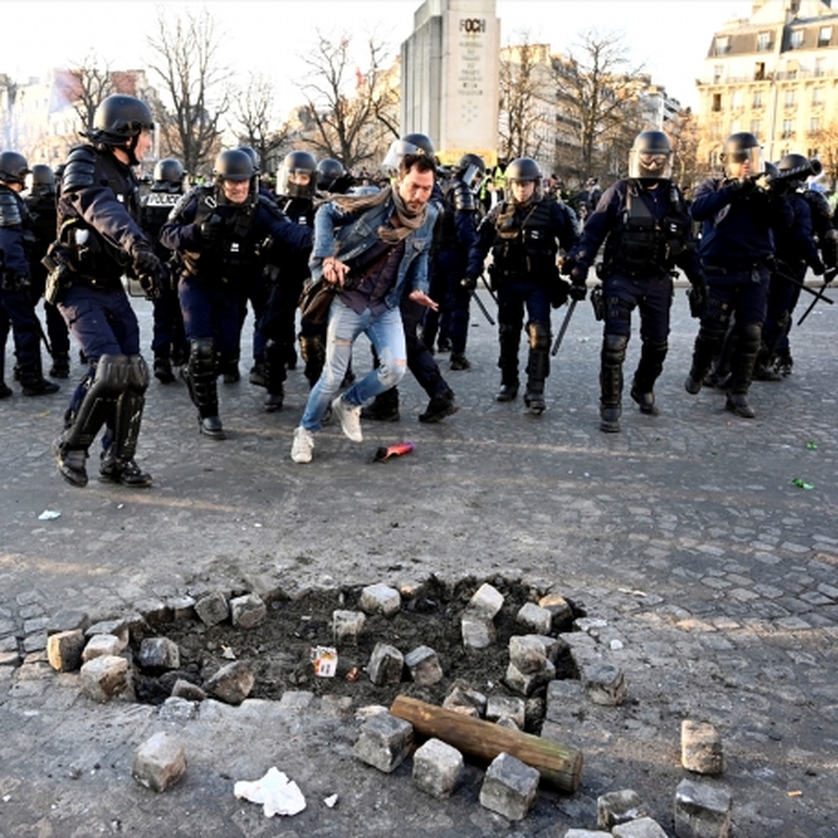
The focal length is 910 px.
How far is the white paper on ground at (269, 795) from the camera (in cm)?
268.6
